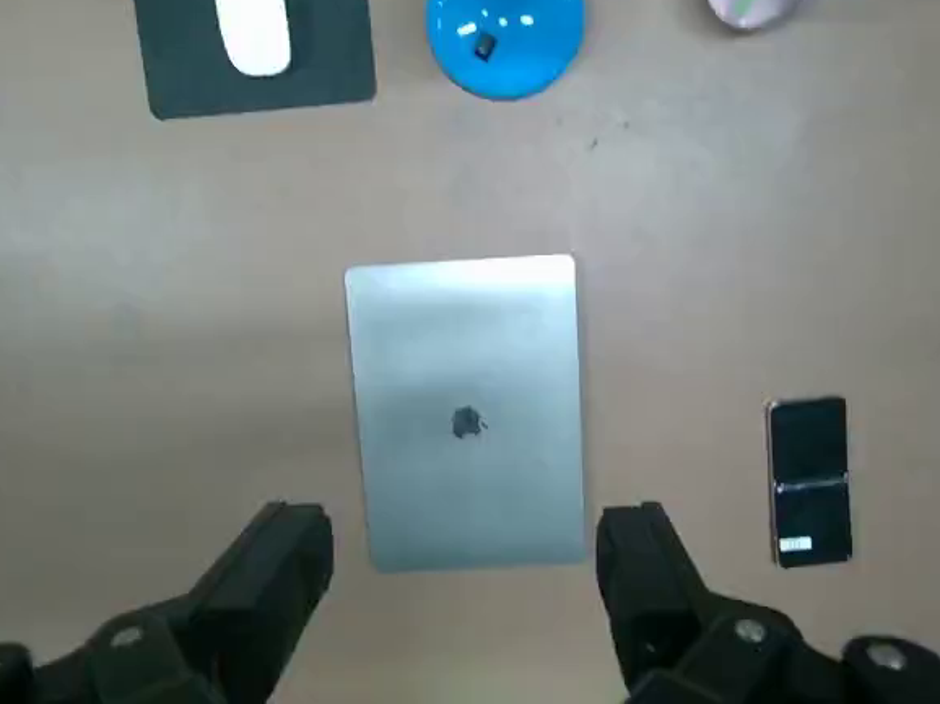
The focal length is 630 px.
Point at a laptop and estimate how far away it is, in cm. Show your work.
Pixel: (465, 361)
Edges: (459, 262), (474, 567)
Span in pixels = √((474 - 459)² + (567 - 262)²) = 305 px
Real span ≈ 30.2 cm
Distance = focal length · real span / span in pixels = 630 · 30.2 / 305 = 62.4 cm
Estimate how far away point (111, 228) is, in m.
0.580
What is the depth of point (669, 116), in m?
0.560
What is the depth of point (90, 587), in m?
0.631
